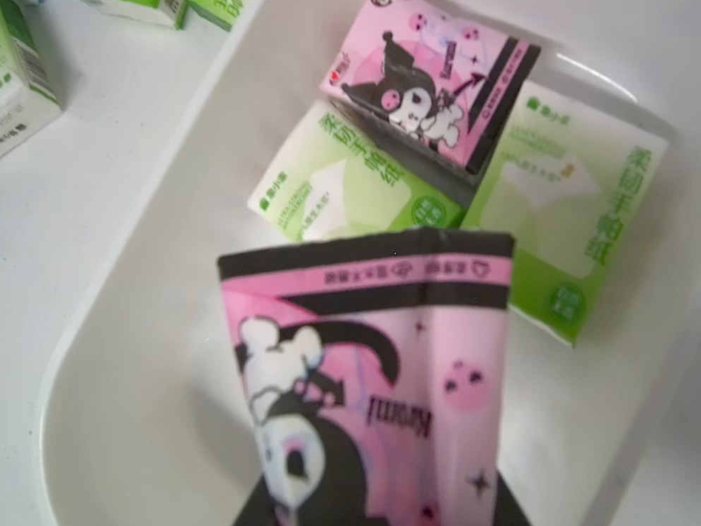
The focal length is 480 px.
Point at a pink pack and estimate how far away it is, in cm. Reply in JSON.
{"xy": [369, 323], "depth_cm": 6.4}
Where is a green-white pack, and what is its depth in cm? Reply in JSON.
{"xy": [573, 164], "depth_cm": 16.6}
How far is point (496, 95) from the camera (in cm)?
17.8
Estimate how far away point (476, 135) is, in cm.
17.8
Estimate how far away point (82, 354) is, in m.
0.16
